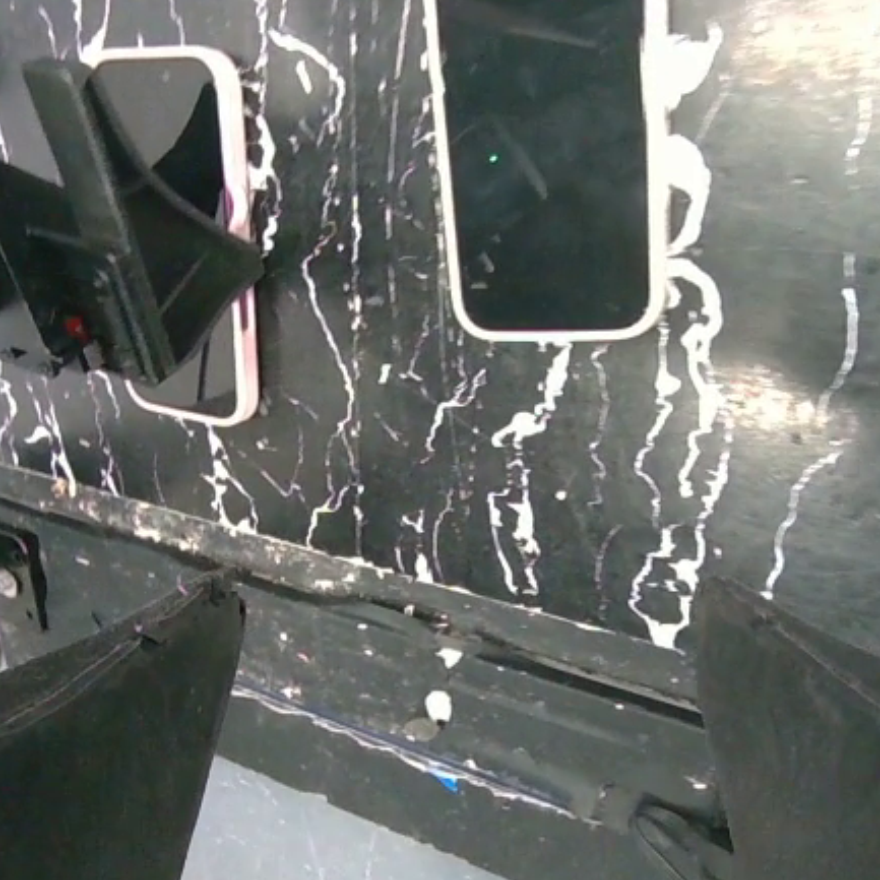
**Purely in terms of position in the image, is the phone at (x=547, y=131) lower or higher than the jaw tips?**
higher

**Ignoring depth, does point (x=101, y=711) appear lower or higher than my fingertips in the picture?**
lower

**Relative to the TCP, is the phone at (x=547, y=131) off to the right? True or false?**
true

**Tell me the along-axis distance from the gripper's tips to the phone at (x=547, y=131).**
about 6.6 inches

